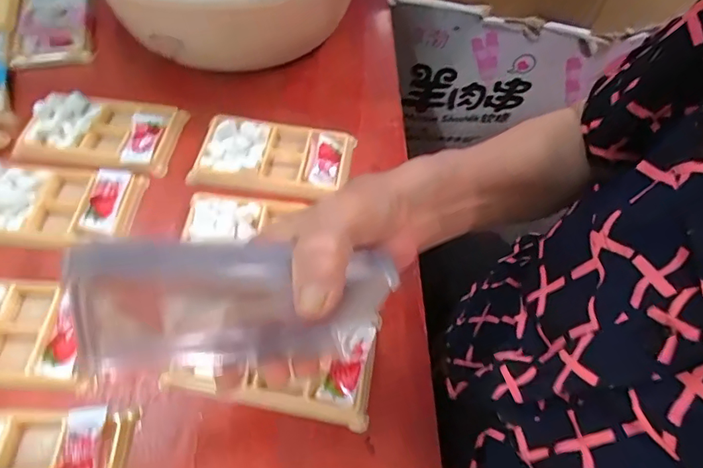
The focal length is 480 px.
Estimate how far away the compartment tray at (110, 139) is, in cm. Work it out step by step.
Opposite edges: (27, 124), (177, 141)
Real span: about 13.9 cm
Span in pixels = sqrt((177 - 27)^2 + (141 - 124)^2) = 151 px
Distance = focal length * real span / span in pixels = 480 * 13.9 / 151 = 44.2 cm
